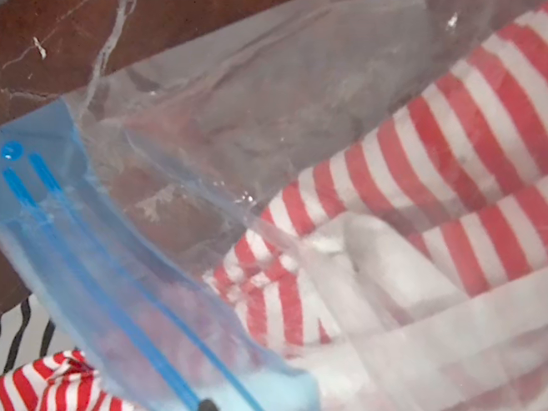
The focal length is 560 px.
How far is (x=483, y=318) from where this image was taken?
0.15 meters

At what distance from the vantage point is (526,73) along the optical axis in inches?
5.96

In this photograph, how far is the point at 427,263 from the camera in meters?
0.15

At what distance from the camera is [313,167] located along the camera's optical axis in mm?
179

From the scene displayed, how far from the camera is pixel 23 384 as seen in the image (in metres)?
0.18

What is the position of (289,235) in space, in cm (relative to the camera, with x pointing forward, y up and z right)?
(17.3, -1.0, 0.5)

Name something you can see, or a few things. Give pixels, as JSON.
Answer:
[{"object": "vacuum bag", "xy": [388, 25]}]

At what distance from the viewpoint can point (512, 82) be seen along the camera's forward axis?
15.3 centimetres

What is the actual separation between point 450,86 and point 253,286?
0.257 feet

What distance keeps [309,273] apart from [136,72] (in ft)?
0.40

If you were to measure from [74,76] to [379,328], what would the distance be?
18.0 cm

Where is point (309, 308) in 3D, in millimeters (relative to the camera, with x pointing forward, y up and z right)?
(164, -29, 11)

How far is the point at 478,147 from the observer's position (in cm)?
15.6

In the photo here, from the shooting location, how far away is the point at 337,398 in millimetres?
153
